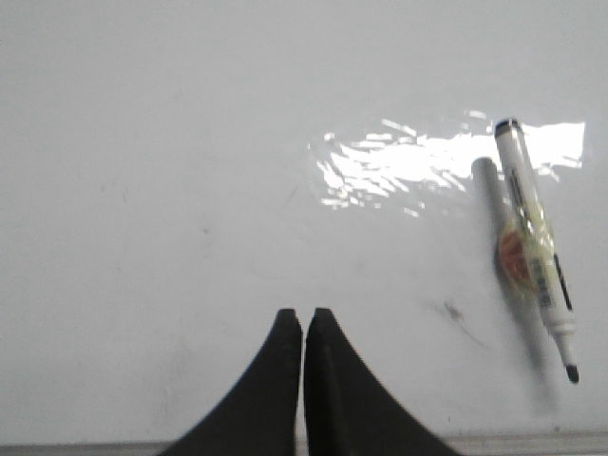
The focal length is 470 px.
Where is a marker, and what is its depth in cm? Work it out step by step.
Location: (543, 266)
Endpoints: (504, 121), (575, 383)
Span in pixels = √((575 - 504)² + (383 - 121)²) = 271 px
True span ≈ 14.1 cm
Distance = focal length × true span / span in pixels = 470 × 14.1 / 271 = 24.5 cm
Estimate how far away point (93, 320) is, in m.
0.250
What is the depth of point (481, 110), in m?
0.298
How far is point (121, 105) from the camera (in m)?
0.300
